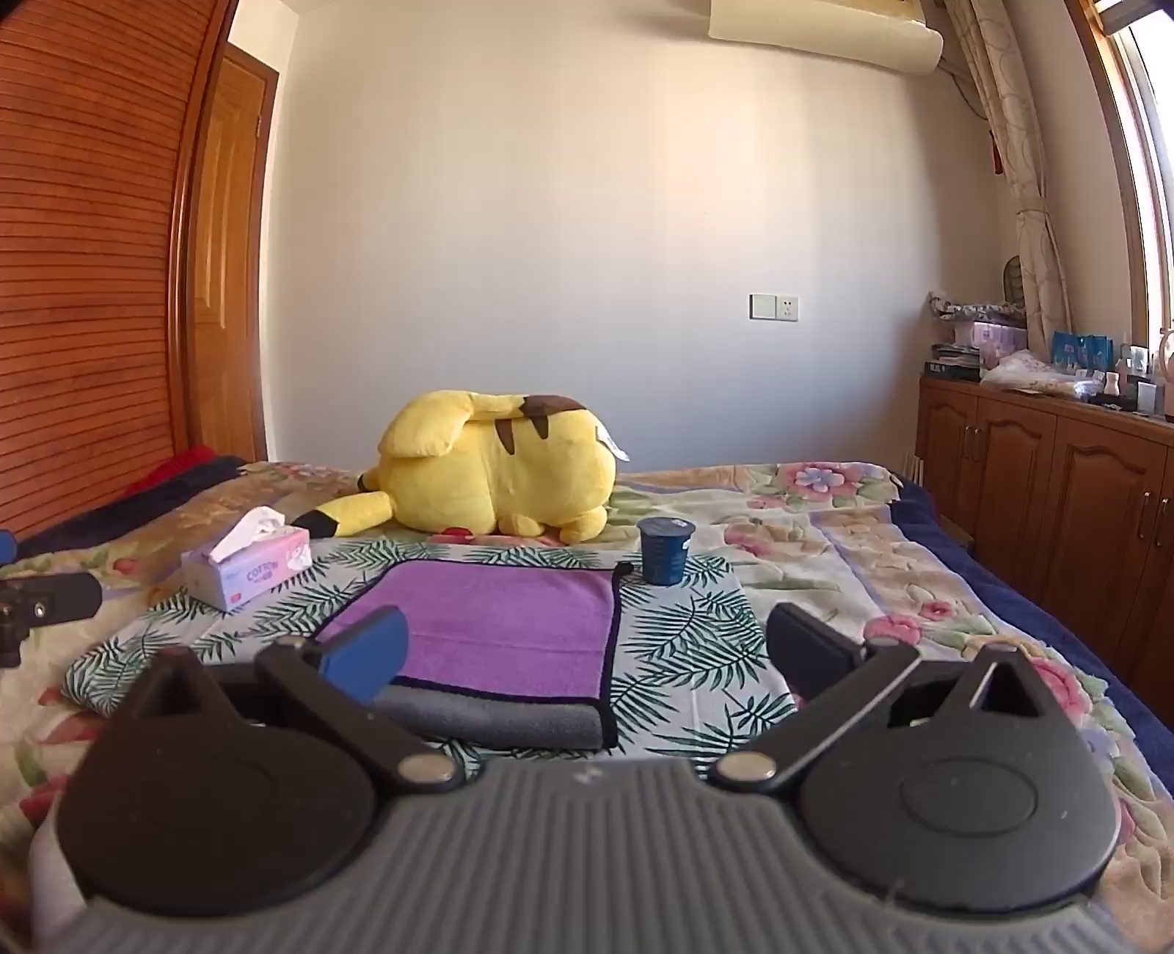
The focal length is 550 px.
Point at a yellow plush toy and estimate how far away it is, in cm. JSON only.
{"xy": [519, 465], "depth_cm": 78.5}
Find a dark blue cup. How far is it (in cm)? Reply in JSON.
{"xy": [662, 534], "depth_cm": 58.2}
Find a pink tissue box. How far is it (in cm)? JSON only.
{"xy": [226, 584], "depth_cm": 46.9}
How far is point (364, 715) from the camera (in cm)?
6.4
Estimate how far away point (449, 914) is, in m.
0.04
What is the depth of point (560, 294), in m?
1.66
